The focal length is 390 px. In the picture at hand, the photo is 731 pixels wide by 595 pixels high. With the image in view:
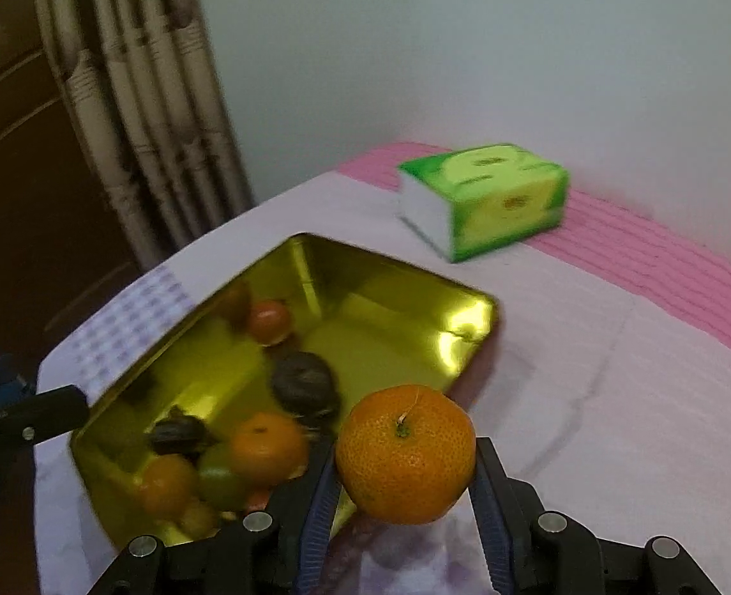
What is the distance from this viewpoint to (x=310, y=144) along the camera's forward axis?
31.09 inches

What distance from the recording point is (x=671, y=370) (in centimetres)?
20.6

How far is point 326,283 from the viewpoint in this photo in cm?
32.2

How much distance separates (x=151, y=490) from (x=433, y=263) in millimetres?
269

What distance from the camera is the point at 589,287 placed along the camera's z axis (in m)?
0.280

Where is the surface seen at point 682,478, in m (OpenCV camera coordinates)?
(0.179, 0.098, 0.151)

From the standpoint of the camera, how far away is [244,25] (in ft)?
2.328

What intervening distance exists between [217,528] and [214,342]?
0.453 feet

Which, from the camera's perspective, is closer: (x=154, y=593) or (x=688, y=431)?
(x=154, y=593)

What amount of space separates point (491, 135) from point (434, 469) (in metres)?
0.478

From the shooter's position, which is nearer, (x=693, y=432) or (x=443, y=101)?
(x=693, y=432)

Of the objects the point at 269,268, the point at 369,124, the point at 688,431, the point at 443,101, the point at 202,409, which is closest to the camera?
the point at 688,431

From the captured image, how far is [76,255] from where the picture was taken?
0.999 m

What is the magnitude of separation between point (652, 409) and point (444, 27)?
1.586ft

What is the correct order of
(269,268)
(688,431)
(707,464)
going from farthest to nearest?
(269,268)
(688,431)
(707,464)

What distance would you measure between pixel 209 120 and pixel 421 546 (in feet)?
3.667

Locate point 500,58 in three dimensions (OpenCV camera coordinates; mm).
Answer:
(151, -292, 390)

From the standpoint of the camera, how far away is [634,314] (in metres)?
0.250

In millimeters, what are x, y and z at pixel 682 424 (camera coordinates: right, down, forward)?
(195, 73, 175)

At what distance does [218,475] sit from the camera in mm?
175

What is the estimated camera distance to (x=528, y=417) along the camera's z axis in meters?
0.206

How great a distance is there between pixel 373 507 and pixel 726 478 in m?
0.221

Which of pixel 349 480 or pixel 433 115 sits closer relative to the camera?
pixel 349 480
